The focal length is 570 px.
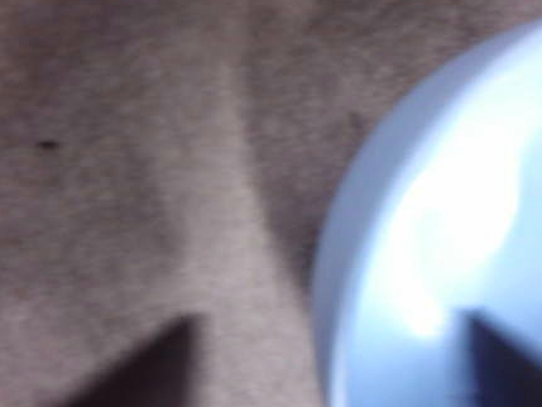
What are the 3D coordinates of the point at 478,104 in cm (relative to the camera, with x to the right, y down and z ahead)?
(5.4, -2.6, 14.5)

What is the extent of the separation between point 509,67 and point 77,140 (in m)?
0.094

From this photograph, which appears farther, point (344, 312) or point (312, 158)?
point (312, 158)

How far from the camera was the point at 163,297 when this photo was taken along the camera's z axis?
0.151 m

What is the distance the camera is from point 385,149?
0.103 metres

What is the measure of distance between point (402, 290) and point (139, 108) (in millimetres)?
84

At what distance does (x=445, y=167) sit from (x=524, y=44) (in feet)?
0.203

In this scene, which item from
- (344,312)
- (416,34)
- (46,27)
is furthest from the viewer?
(416,34)

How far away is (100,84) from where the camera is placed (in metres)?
0.134

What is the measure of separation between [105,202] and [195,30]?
4.6 centimetres

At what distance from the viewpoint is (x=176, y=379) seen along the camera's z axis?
10.2 cm

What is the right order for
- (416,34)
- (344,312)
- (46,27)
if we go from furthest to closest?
(416,34) > (46,27) > (344,312)

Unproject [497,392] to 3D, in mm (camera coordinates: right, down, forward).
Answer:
(36, 30, 89)

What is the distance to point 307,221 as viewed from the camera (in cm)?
15.7

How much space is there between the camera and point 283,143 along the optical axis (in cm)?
14.9

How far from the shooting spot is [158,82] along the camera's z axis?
0.137 metres

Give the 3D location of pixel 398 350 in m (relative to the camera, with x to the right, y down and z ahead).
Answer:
(0.035, 0.040, 0.154)

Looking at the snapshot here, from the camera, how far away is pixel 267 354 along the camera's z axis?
6.47 inches

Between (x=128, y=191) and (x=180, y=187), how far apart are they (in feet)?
0.039

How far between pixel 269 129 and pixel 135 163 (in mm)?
34

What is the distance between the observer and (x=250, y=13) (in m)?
0.138

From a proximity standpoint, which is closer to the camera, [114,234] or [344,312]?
[344,312]

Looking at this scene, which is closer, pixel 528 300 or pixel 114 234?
pixel 114 234
